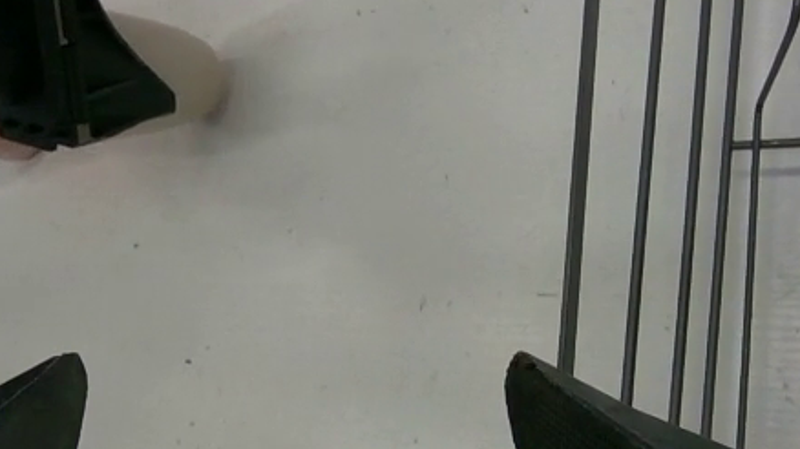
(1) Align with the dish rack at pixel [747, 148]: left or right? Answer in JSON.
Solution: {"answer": "right"}
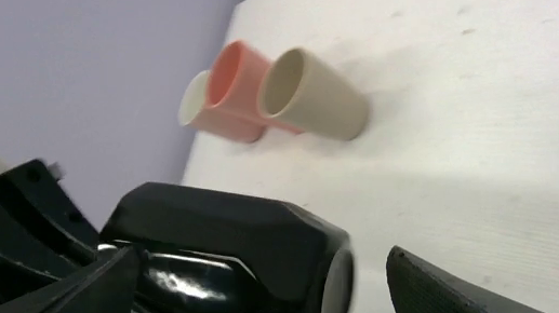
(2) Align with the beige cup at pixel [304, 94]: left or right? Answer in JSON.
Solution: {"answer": "right"}
